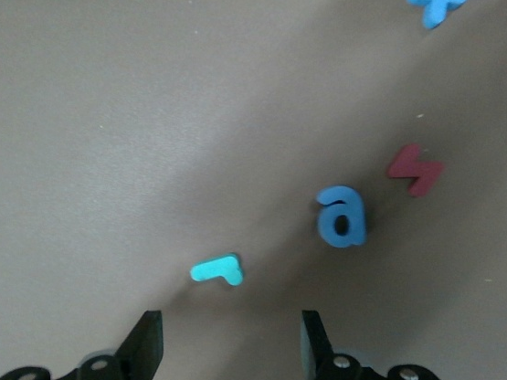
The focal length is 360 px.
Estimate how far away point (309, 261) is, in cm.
19.7
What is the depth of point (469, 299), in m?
0.205
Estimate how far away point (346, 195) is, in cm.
18.9
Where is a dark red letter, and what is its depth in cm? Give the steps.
Pixel: (414, 169)
Endpoints: (395, 156), (433, 184)
Size in pixels = √((433 - 395)² + (184 - 156)²) = 47 px
Real size ≈ 2.6 cm
Distance = focal length · real size / size in pixels = 360 · 2.6 / 47 = 19.9 cm
